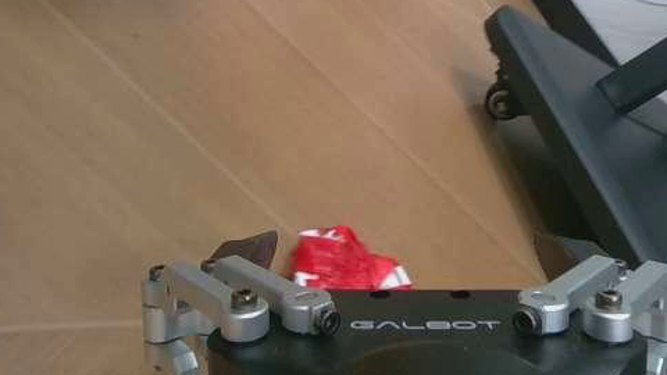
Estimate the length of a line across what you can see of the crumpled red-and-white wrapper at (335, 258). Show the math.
Physical span ≈ 5.4 cm
Edge pixels: (292, 258), (393, 258)
Apparent span = 393 − 292 = 101 px
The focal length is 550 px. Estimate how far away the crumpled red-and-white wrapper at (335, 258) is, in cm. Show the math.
Distance = focal length × physical span ÷ apparent span = 550 × 5.4 ÷ 101 = 29.4 cm
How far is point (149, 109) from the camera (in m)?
0.276
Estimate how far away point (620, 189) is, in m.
0.409
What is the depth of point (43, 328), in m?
0.187
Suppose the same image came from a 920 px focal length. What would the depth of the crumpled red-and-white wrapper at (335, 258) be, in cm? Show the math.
Distance = focal length × physical span ÷ apparent span = 920 × 5.4 ÷ 101 = 49.2 cm
